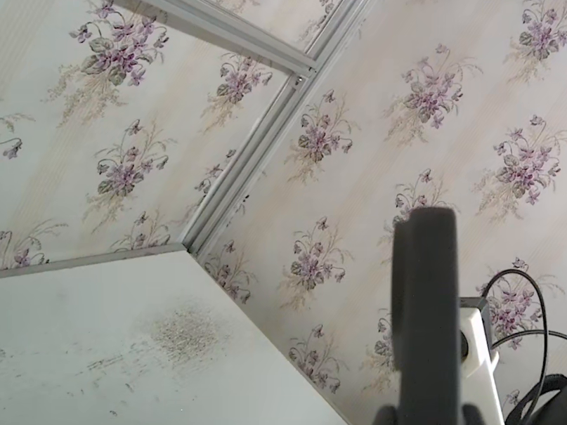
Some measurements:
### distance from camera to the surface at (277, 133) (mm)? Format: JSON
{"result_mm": 946}

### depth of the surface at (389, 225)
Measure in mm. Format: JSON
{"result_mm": 857}

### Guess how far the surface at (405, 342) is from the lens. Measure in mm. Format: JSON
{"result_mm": 81}

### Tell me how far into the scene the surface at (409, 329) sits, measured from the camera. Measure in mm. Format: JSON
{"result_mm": 82}

